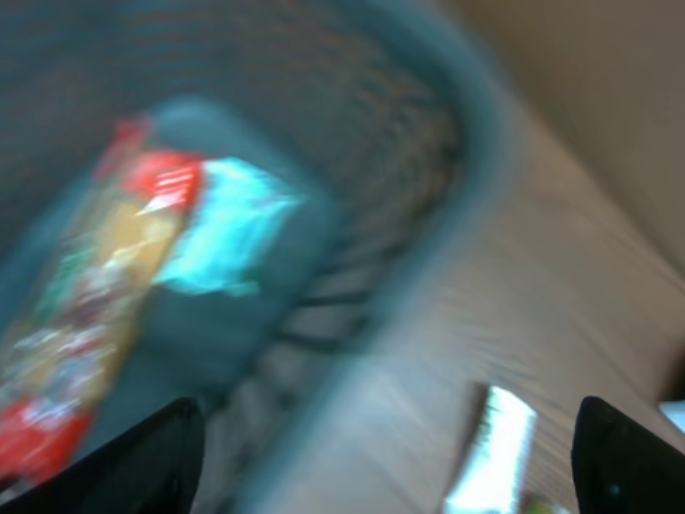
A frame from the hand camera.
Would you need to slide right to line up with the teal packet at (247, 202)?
No
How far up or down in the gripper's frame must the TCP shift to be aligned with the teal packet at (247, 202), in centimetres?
down: 7.7
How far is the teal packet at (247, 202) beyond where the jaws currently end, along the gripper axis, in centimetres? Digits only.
35.8
